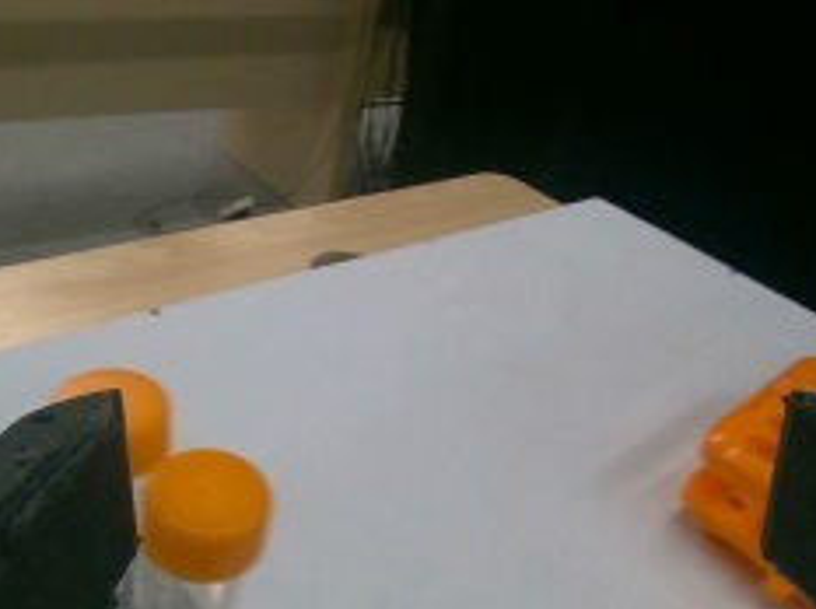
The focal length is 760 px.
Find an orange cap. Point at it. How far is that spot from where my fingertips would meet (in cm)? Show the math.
Where the fingertips would meet: pixel (438, 430), depth ≈ 11.2 cm
Orange cap: pixel (208, 498), depth ≈ 12.1 cm
Ahead = object depth - fingertip depth = 12.1 - 11.2 = 0.9 cm
Right of the fingertips ≈ -3.6 cm
Down from the fingertips ≈ 1.1 cm
Distance = √(ahead² + right² + down²) = √(0.9² + (-3.6)² + 1.1²) = 3.9 cm
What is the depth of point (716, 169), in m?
1.143
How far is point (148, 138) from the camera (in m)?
2.253
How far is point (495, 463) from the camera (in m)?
0.340
